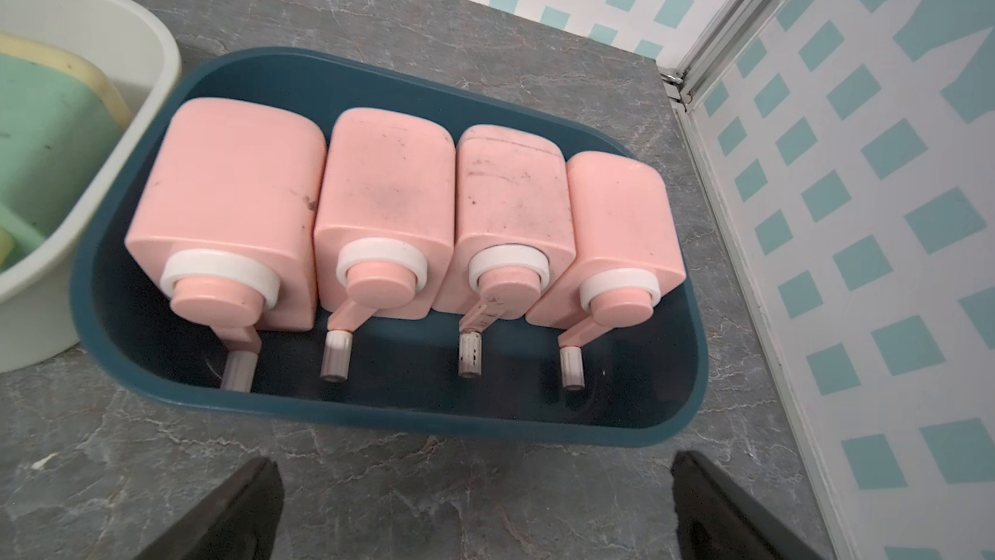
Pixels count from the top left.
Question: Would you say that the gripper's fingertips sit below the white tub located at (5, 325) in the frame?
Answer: yes

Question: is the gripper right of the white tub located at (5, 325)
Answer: yes

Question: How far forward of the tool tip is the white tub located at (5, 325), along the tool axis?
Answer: 45 mm

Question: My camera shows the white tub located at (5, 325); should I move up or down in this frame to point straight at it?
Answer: up

